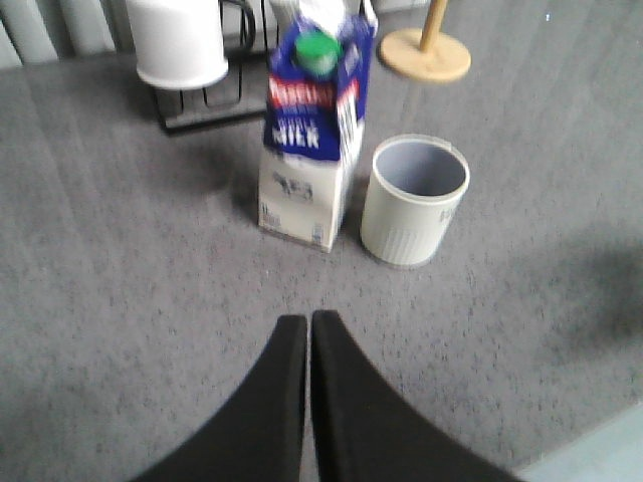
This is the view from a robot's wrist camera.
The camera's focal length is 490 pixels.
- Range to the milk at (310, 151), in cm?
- Around 37.7 cm.
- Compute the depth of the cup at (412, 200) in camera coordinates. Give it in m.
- Around 0.392 m.
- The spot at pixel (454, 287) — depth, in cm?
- 44.9 cm or so.
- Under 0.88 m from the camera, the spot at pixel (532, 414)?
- Yes
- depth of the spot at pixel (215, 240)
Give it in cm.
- Looks like 46.9 cm.
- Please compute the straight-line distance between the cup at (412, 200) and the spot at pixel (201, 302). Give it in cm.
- Roughly 19.8 cm in a straight line.
